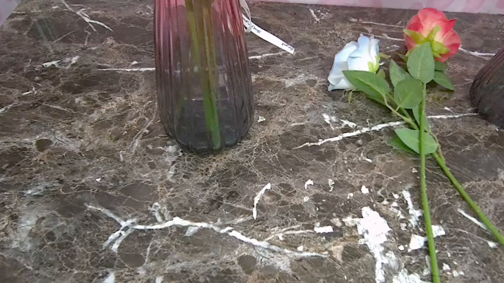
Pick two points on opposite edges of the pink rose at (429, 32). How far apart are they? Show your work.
Actual size ≈ 8.4 cm
Edges: (408, 24), (460, 44)
Size in the image = √((460 - 408)² + (44 - 24)²) = 56 px
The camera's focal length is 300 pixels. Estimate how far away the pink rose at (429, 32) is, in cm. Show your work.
Depth = focal length × actual size / size in the image = 300 × 8.4 / 56 = 45.0 cm
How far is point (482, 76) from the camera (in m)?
0.407
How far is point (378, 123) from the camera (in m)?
0.386
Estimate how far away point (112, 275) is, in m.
0.248
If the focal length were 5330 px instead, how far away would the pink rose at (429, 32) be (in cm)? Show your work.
Depth = focal length × actual size / size in the image = 5330 × 8.4 / 56 = 799.5 cm
